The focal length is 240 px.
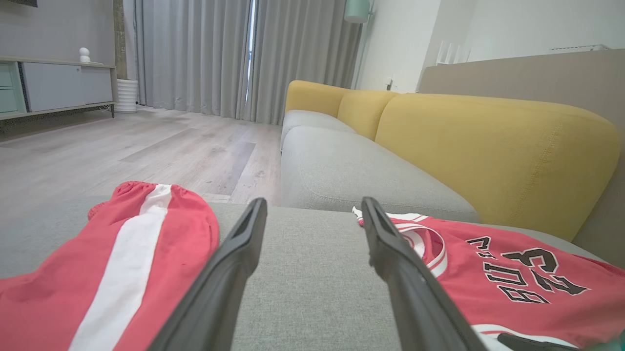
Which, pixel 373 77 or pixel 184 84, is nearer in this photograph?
pixel 373 77

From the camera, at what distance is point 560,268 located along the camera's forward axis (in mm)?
351

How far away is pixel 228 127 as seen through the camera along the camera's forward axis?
282.9 centimetres

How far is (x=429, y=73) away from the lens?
166.9 centimetres

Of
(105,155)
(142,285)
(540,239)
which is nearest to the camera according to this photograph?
(142,285)

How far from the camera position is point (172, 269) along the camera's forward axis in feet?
0.684

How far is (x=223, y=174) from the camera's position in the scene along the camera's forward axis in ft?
4.867

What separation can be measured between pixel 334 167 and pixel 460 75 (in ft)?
3.850

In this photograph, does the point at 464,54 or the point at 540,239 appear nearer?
the point at 540,239

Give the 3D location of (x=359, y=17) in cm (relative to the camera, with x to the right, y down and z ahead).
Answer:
(53.9, -196.3, 273.0)

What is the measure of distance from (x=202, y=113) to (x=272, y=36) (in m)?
1.432

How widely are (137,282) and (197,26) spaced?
378.6 cm

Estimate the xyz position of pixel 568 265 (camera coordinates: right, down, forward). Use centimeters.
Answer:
(39.6, 12.4, 35.0)

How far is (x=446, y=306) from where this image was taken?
74 millimetres

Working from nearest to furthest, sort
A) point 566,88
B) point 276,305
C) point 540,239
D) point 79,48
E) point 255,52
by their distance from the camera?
point 276,305
point 540,239
point 566,88
point 79,48
point 255,52

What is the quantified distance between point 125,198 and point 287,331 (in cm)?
27.1

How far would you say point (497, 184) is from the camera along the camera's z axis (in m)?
0.713

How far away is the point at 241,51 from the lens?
10.457 feet

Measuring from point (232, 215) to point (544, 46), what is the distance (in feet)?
5.492

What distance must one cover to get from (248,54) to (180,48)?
871 millimetres

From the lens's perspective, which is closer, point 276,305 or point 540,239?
point 276,305

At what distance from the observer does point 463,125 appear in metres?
0.881

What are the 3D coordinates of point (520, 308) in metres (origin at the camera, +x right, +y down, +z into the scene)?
(0.232, 0.138, 0.256)
